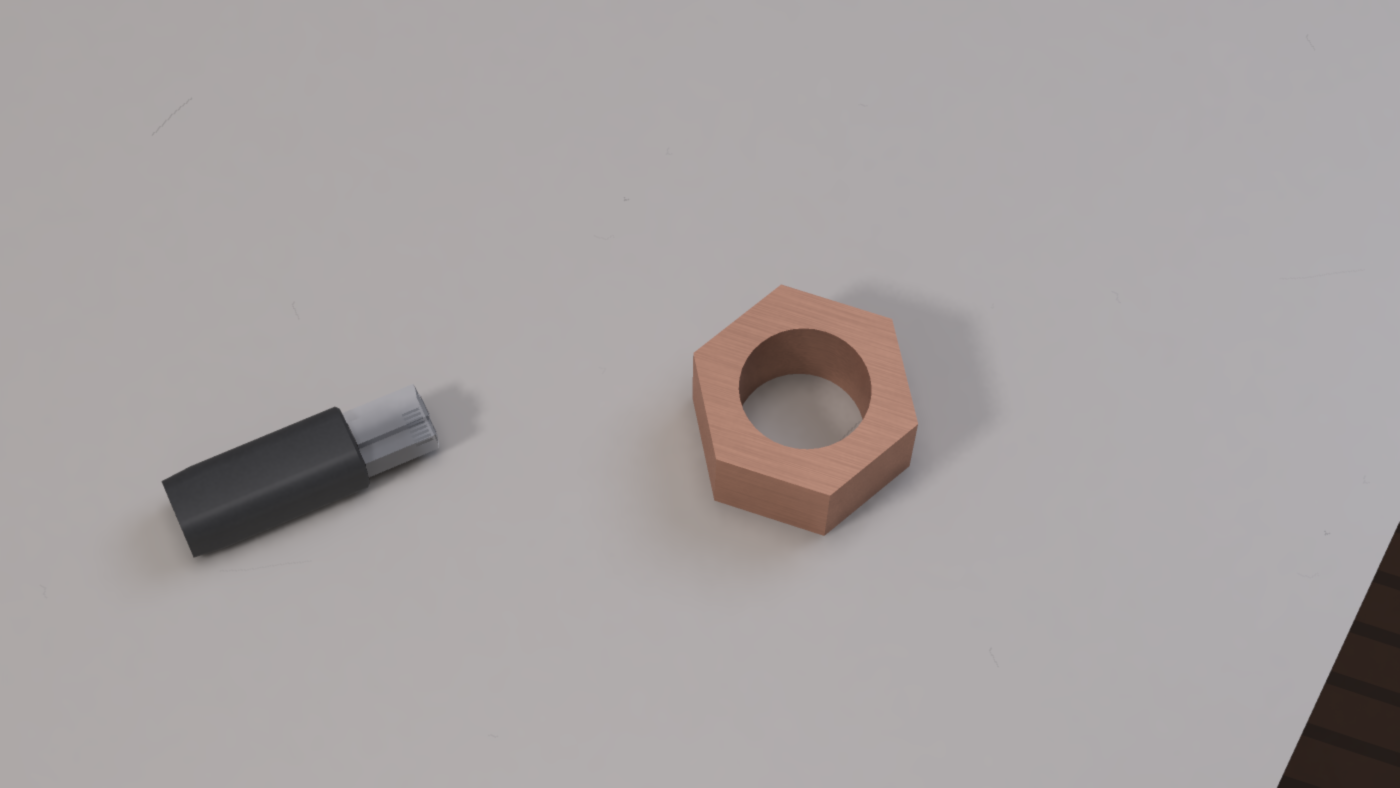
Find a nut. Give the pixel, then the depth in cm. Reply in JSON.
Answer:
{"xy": [826, 353], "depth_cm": 54.5}

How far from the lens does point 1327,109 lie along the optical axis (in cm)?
58.2

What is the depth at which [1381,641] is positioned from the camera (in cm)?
145.4

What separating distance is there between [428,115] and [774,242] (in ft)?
0.249

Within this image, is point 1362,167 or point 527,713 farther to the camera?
point 1362,167

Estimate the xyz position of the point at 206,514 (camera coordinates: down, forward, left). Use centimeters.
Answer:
(2.2, 52.7, 9.2)

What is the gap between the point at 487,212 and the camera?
1.869 feet

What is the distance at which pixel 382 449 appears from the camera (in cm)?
53.7

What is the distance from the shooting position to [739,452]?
0.526 meters

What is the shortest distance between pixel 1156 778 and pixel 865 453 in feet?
0.263

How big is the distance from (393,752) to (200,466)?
6.5 cm

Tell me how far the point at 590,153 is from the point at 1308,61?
0.150 meters

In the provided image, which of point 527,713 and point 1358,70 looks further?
point 1358,70

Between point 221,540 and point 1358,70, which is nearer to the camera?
point 221,540

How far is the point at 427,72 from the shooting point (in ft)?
1.913

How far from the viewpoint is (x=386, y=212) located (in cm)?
56.9

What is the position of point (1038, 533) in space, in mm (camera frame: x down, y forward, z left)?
(27, 542, -65)

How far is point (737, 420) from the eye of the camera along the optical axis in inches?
20.82
